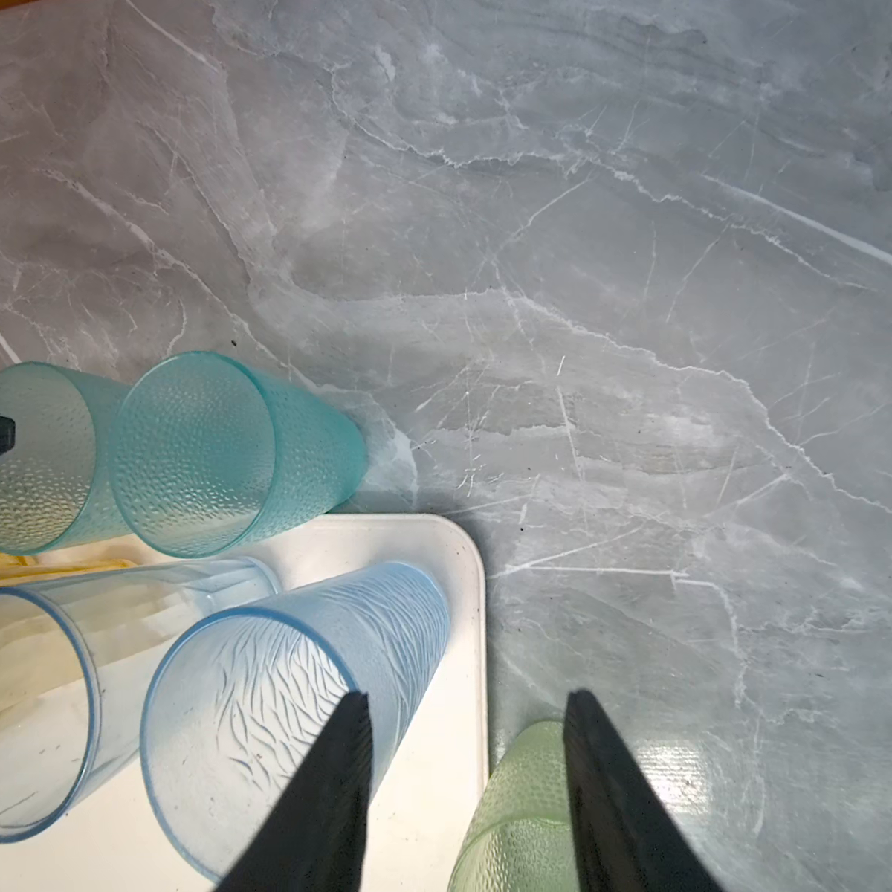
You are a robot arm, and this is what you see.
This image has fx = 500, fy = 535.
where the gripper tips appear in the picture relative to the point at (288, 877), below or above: Above.
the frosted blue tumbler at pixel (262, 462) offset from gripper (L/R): Left: 8.2 cm.
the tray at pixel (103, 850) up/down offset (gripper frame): Down: 28.7 cm.
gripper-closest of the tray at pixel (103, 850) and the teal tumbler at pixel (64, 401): The teal tumbler.
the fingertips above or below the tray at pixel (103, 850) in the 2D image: Above.
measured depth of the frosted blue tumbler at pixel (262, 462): 19.9 cm.
